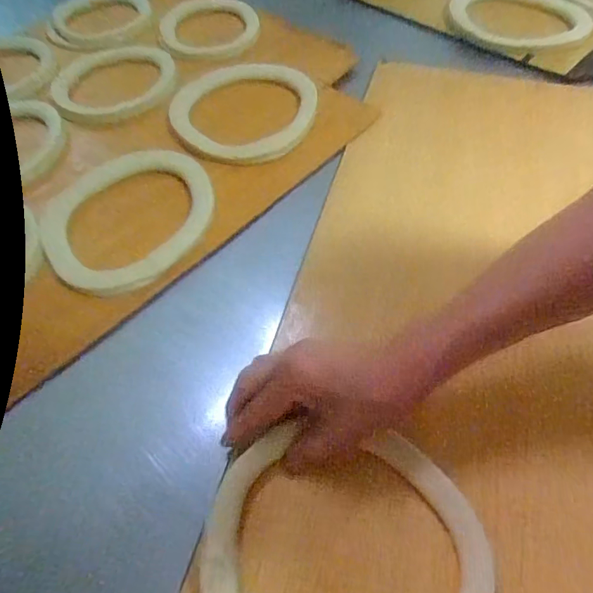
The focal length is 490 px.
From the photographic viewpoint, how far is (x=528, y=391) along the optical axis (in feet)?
1.253

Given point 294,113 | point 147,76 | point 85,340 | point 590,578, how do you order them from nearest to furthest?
1. point 590,578
2. point 85,340
3. point 294,113
4. point 147,76

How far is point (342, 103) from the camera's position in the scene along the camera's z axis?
58.4cm

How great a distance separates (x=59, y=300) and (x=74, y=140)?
24.6 centimetres

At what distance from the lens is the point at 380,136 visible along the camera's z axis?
0.582 meters

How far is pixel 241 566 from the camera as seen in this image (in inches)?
12.34

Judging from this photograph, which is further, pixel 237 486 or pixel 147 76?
pixel 147 76

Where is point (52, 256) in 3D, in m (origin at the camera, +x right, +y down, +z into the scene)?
(-0.232, -0.038, 0.462)

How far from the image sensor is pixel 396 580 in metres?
0.309

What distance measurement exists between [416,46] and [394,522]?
61.3 cm

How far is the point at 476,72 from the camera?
634mm

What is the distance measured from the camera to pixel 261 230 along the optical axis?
0.483m

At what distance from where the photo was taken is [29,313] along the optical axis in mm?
435

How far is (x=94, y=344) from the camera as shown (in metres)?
0.420

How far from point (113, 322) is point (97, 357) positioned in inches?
1.32

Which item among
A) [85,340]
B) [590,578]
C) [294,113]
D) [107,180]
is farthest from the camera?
[294,113]

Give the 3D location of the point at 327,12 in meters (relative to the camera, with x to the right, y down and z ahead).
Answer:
(0.049, -0.441, 0.753)

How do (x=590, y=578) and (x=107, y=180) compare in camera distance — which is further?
(x=107, y=180)

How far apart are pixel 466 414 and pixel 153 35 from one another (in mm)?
673

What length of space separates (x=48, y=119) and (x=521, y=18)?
2.097ft

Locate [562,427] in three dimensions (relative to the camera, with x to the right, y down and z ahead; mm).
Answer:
(201, 99, 366)

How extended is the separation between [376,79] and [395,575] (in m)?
0.540

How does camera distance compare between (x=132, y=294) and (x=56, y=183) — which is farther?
(x=56, y=183)
